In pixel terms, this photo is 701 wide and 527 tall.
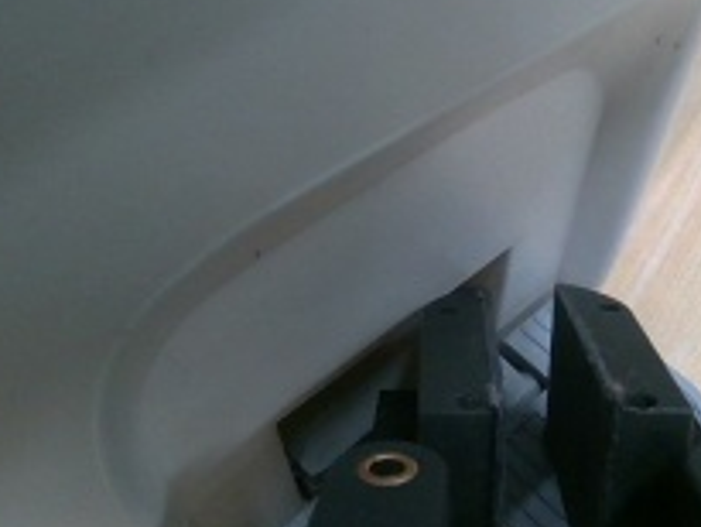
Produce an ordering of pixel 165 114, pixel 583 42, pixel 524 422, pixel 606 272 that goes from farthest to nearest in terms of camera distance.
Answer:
1. pixel 606 272
2. pixel 524 422
3. pixel 583 42
4. pixel 165 114

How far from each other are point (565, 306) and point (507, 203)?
1.7cm

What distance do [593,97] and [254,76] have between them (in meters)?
0.041

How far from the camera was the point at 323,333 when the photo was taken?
76 mm

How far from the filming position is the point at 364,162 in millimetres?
61

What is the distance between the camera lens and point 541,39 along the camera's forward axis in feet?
0.208

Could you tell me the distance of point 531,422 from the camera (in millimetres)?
102

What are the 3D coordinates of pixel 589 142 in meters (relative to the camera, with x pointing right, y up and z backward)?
(0.027, 0.014, -0.082)

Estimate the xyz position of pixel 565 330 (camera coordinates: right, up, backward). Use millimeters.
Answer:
(26, -8, -87)

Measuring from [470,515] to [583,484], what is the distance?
1.4 cm

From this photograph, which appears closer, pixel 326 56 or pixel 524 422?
pixel 326 56

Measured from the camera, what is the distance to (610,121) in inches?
3.23

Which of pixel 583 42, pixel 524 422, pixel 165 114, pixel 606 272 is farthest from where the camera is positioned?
pixel 606 272

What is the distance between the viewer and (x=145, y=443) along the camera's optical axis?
0.066 metres

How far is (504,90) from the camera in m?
0.065

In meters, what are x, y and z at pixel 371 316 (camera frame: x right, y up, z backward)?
(0.002, -0.006, -0.081)

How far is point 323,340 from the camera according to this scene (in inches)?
3.03

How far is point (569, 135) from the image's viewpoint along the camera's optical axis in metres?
0.078

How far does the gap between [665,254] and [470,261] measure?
0.074 meters

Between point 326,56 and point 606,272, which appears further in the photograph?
point 606,272

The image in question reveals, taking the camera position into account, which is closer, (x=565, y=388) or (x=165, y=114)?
(x=165, y=114)

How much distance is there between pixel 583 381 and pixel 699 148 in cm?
10.4

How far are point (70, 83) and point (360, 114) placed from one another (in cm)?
2.1
